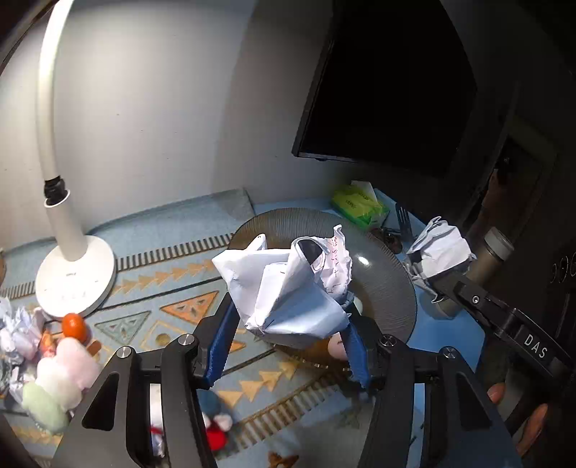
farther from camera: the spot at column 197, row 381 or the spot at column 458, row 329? spot at column 458, row 329
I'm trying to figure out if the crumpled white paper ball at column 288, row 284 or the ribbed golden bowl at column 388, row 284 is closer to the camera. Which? crumpled white paper ball
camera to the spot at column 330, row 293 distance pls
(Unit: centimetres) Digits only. 9.4
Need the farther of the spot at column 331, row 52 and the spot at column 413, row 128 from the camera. spot at column 413, row 128
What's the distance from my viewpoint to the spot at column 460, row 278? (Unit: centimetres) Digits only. 11.7
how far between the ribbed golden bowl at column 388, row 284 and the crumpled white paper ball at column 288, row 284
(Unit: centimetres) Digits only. 29.8
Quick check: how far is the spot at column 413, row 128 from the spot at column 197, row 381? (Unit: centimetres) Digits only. 59.7
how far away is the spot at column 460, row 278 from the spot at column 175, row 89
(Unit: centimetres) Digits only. 39.7
